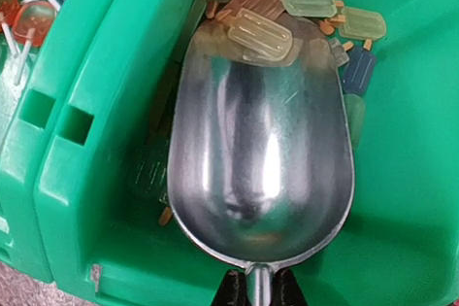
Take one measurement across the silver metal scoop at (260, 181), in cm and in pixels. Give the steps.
Actual size ~ 5.7 cm
Edges: (169, 197), (353, 166)
Size in pixels = sqrt((353 - 169)**2 + (197 - 166)**2) = 187 px
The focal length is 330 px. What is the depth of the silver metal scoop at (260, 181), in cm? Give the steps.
Depth = focal length * actual size / size in pixels = 330 * 5.7 / 187 = 10.1 cm
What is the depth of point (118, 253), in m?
0.09
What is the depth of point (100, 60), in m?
0.06
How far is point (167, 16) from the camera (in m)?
0.08
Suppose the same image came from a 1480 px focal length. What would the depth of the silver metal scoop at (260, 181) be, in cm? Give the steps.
Depth = focal length * actual size / size in pixels = 1480 * 5.7 / 187 = 45.1 cm
